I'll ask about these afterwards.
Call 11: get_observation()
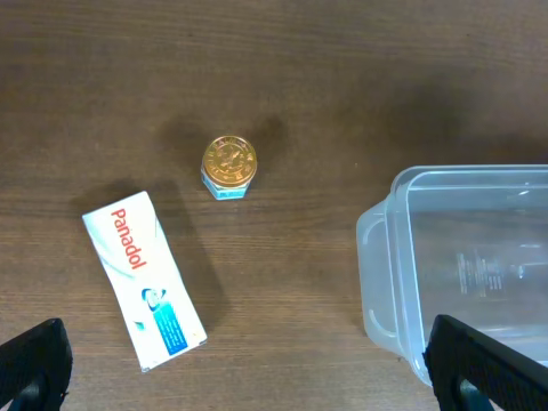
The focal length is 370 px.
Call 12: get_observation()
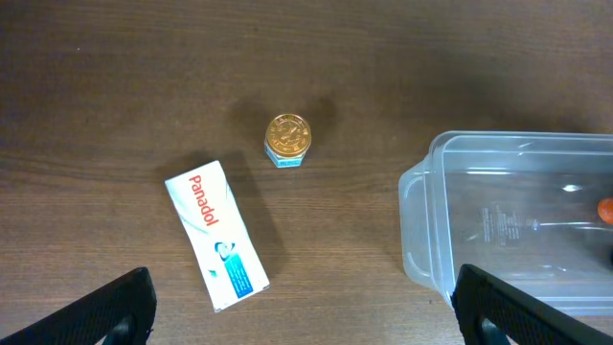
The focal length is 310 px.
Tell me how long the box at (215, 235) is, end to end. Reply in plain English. 4.7 inches end to end.
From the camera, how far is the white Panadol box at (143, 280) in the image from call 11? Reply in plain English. Estimated at 10.4 inches.
